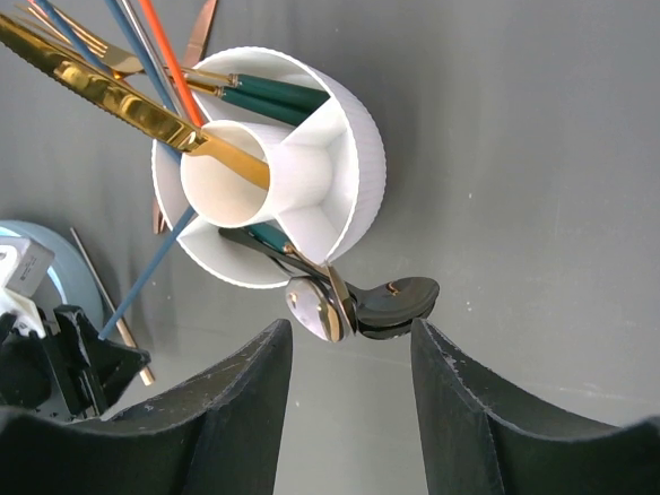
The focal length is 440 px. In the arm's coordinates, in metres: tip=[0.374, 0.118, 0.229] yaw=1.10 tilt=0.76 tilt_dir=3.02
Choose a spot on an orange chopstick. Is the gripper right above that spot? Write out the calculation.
Orange chopstick: pixel (172, 64)
Going straight down, the gripper lands at: (395, 287)
Error right in the picture ≈ -0.146 m
Error up in the picture ≈ 0.119 m
Picture right, in the arm's axes = (cos(yaw), sin(yaw)) = (cos(1.10), sin(1.10)) = (0.454, 0.891)
Picture up, in the arm's axes = (-sin(yaw), cos(yaw)) = (-0.891, 0.454)
Move = error right × picture right + error up × picture up = -0.146 × (0.454, 0.891) + 0.119 × (-0.891, 0.454) = (-0.172, -0.076) m
Target = tip + move = (0.374, 0.118) + (-0.172, -0.076) = (0.202, 0.042) m
Distance to move = √((-0.172)² + (-0.076)²) = 0.188 m
Lined up (within 0.02 m)? 0.188 ≥ 0.02, so no
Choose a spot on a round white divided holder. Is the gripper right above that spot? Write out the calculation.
Round white divided holder: pixel (324, 220)
Going straight down, the gripper lands at: (395, 287)
Error right in the picture ≈ -0.079 m
Error up in the picture ≈ 0.023 m
Picture right, in the arm's axes = (cos(yaw), sin(yaw)) = (cos(1.10), sin(1.10)) = (0.454, 0.891)
Picture up, in the arm's axes = (-sin(yaw), cos(yaw)) = (-0.891, 0.454)
Move = error right × picture right + error up × picture up = -0.079 × (0.454, 0.891) + 0.023 × (-0.891, 0.454) = (-0.056, -0.060) m
Target = tip + move = (0.374, 0.118) + (-0.056, -0.060) = (0.318, 0.058) m
Distance to move = √((-0.056)² + (-0.060)²) = 0.082 m
Lined up (within 0.02 m)? 0.082 ≥ 0.02, so no
